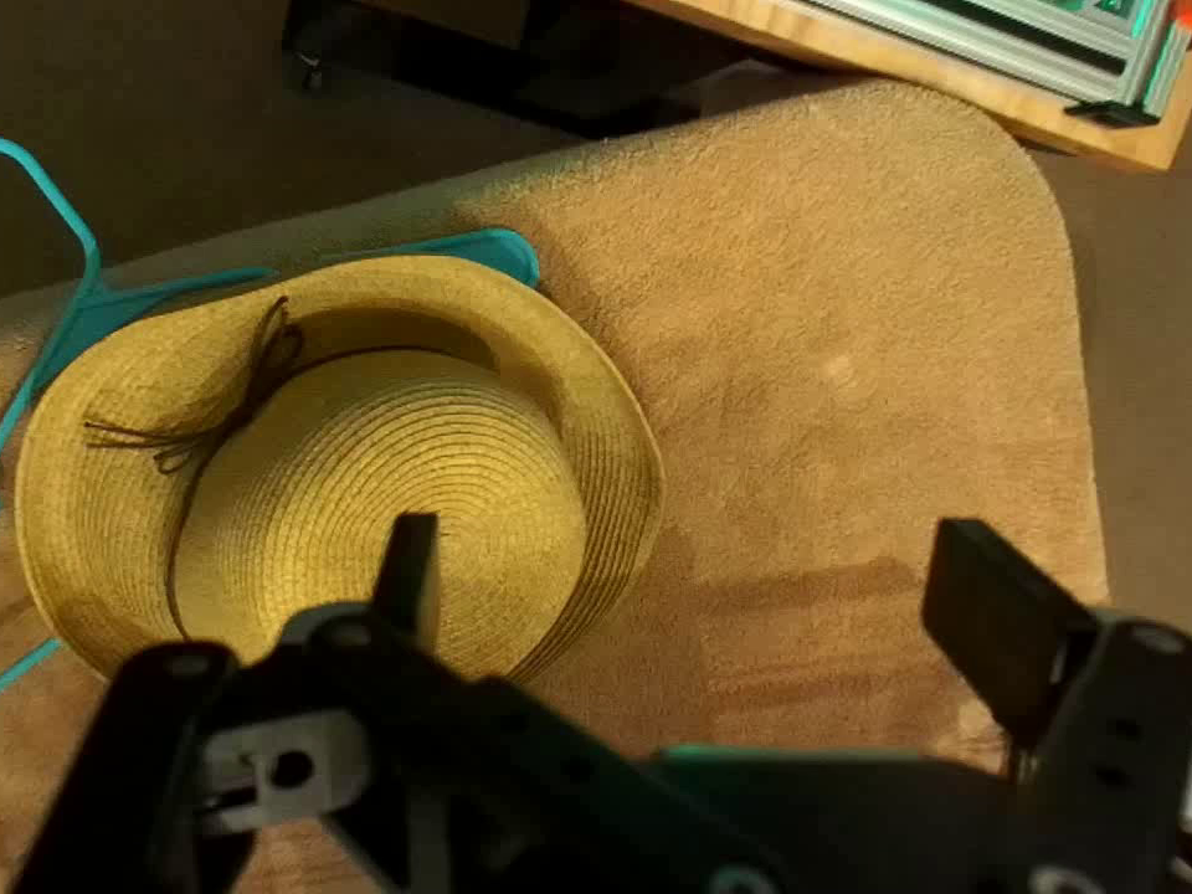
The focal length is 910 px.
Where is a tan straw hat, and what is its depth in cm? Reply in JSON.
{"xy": [343, 399], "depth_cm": 39.0}
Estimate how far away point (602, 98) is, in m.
0.980
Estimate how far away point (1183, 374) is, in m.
1.570
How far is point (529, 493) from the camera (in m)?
0.411
